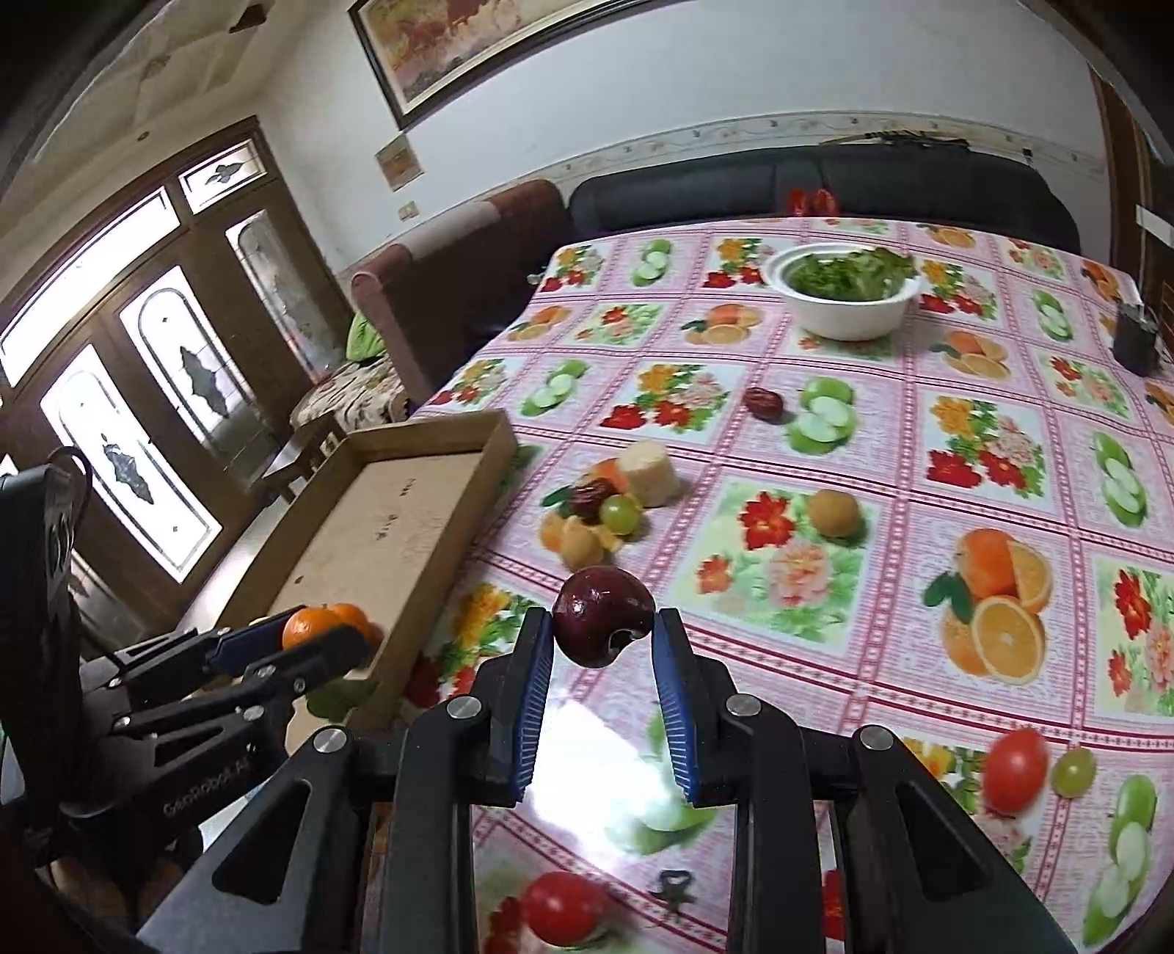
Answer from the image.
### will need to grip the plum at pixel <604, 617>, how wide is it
Best guess: 1.1in.

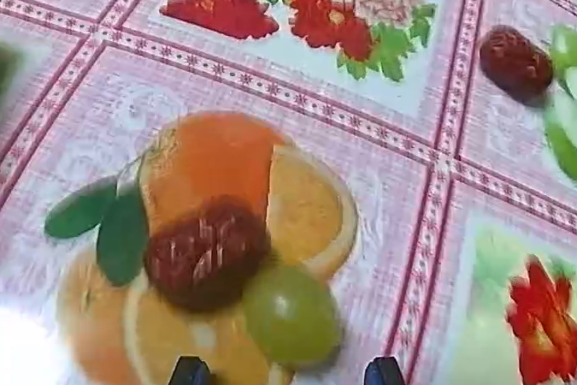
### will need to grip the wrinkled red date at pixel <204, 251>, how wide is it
Best guess: 1.2in.

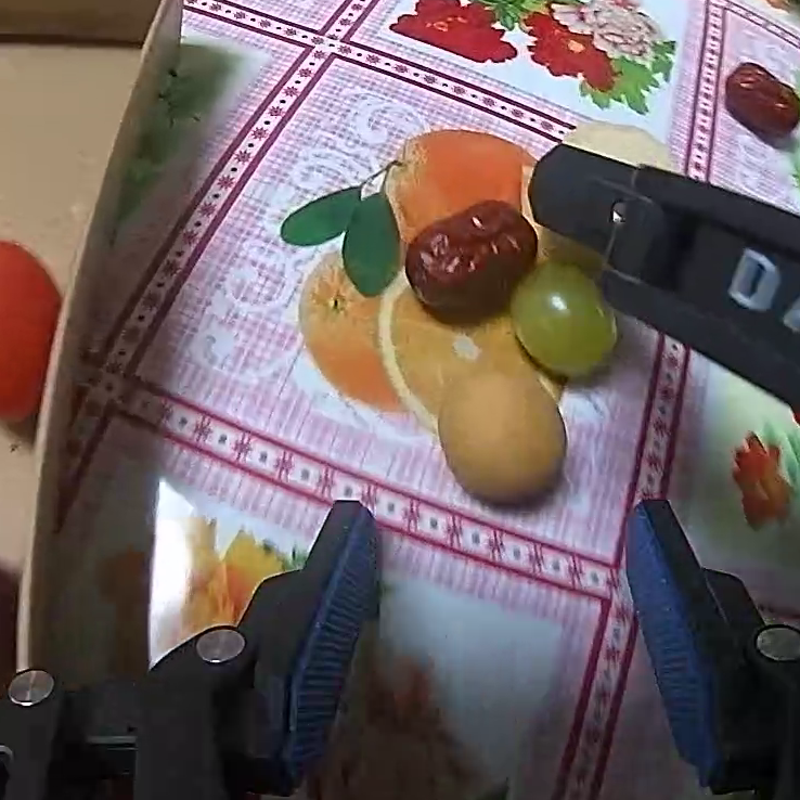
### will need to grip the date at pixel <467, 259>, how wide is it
Best guess: 1.2in.

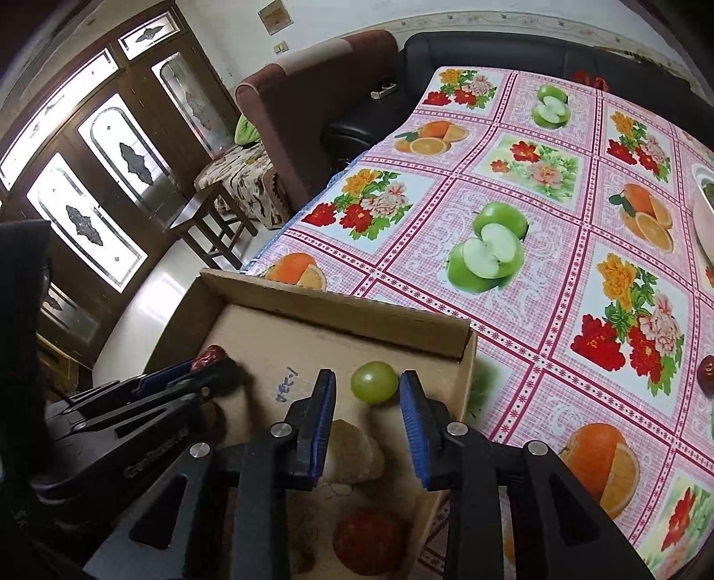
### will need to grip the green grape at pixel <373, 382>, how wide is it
Best guess: 0.9in.

